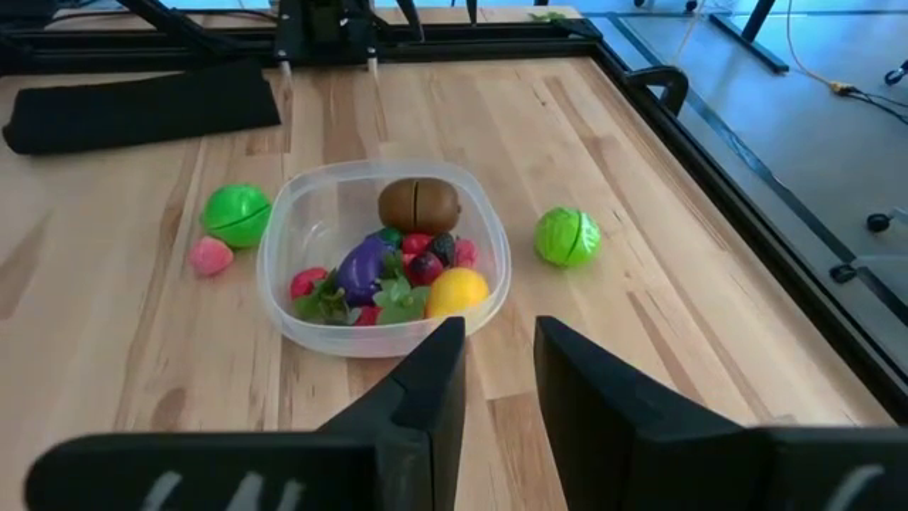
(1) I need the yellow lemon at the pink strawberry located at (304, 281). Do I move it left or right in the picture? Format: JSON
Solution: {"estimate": "left"}
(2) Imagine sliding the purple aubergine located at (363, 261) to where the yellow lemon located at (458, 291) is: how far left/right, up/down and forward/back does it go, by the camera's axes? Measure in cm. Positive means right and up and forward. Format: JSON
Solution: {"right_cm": 6.6, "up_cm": -2.0, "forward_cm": -1.6}
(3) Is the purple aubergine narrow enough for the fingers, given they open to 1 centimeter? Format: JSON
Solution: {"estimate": false}
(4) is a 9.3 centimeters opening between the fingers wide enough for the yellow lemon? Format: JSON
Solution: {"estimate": true}
